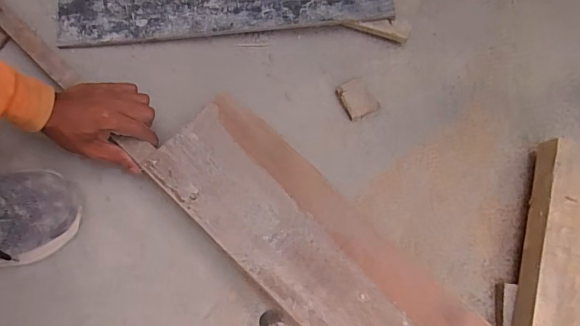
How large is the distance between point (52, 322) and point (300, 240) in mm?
324

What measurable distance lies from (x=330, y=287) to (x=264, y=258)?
8.0 centimetres

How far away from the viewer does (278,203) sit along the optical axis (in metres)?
0.496

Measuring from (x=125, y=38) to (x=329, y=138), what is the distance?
328mm

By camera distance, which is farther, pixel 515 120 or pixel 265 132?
pixel 515 120

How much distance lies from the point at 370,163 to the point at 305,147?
3.59 inches

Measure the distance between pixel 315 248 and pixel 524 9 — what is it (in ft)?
1.658

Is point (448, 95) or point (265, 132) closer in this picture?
point (265, 132)

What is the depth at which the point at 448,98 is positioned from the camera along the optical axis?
2.045 feet

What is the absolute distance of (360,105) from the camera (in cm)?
58.9

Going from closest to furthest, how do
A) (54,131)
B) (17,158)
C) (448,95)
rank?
(54,131), (17,158), (448,95)

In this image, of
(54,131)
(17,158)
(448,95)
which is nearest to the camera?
(54,131)

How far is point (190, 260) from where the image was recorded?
0.529 m

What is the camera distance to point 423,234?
1.882ft

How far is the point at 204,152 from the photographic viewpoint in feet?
1.629

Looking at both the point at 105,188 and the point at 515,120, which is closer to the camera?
the point at 105,188

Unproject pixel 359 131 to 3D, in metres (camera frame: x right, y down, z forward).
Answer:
(0.094, -0.044, 0.596)

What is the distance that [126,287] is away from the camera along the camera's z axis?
0.514m

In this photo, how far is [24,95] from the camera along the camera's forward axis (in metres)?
0.427

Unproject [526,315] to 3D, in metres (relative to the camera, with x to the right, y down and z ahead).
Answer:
(0.274, 0.179, 0.525)

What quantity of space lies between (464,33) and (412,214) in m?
0.284

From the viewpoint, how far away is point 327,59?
0.610 m

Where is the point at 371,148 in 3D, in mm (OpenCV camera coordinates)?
(111, -21, 592)
